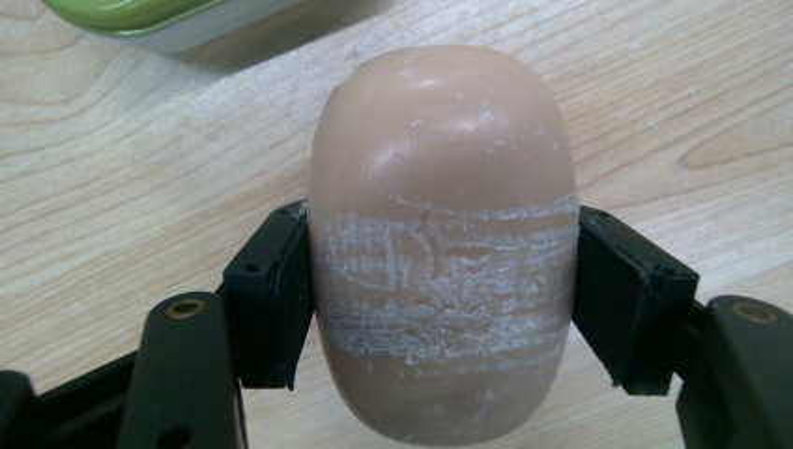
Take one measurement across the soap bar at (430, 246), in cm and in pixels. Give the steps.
Physical size ≈ 5.2 cm
Edge pixels: (311, 246), (575, 246)
Apparent size = 575 - 311 = 264 px
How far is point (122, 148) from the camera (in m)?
0.130
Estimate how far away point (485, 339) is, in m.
0.075
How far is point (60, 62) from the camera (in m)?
0.124
